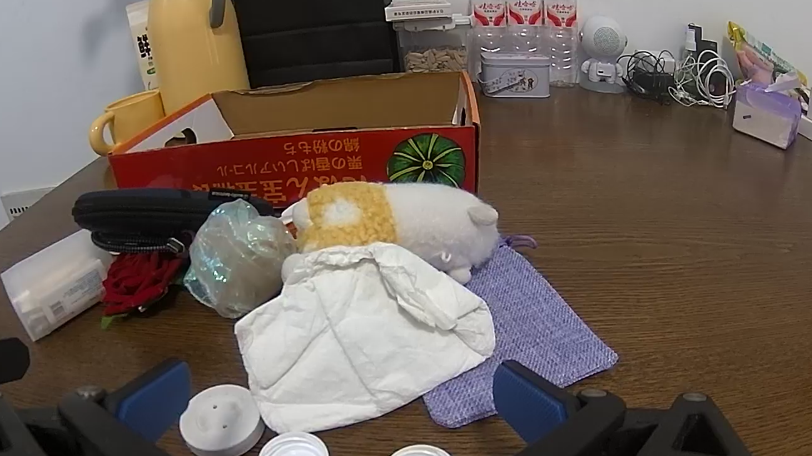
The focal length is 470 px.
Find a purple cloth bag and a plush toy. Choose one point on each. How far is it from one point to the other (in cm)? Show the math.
Purple cloth bag: pixel (538, 331), depth ≈ 22.9 cm
Plush toy: pixel (441, 223), depth ≈ 25.6 cm
Difference in the image plane ≈ 7.5 cm
Depth difference = 25.6 − 22.9 = 2.7 cm
Distance = √(difference in the image plane² + depth difference²) = √(7.5² + 2.7²) = 8.0 cm
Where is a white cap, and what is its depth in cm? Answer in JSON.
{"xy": [218, 424], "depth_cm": 20.0}
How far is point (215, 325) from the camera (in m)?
0.277
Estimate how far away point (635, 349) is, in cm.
20.9
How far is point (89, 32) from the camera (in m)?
0.861
